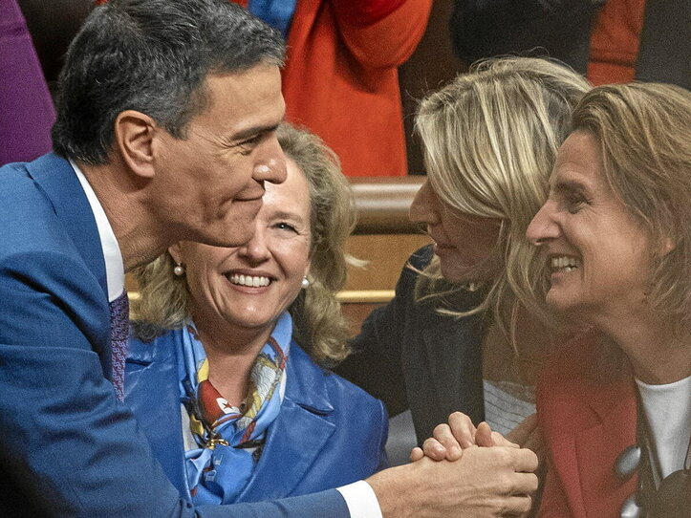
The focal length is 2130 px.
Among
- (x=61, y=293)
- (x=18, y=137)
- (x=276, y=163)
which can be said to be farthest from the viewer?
(x=18, y=137)

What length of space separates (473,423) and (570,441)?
0.29 meters

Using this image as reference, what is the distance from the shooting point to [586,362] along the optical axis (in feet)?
13.3

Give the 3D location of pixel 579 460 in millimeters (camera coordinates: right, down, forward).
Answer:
(447, 384, 4070)

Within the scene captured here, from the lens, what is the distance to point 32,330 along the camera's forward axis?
328 centimetres

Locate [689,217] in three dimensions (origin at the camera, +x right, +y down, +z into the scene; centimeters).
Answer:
(59, -7, 364)

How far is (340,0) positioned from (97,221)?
1212 millimetres

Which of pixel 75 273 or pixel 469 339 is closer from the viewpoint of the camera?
pixel 75 273

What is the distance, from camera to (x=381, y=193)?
473 cm

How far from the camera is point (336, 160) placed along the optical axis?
480cm

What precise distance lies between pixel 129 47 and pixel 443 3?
50.8 inches

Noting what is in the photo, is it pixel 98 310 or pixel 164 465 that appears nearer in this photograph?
pixel 98 310

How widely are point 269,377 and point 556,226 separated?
2.86 ft

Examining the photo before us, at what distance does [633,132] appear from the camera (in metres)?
3.66

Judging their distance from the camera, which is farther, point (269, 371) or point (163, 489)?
point (269, 371)

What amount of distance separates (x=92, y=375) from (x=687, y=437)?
1114 mm

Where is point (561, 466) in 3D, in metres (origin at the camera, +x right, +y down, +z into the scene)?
(0.42, 0.40, 4.11)

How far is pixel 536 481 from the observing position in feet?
13.5

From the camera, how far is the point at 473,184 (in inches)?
167

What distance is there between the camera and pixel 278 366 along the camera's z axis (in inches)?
179

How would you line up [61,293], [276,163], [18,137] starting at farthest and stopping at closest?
[18,137]
[276,163]
[61,293]

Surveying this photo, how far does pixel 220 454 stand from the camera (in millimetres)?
4313

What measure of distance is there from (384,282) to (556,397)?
0.65 meters
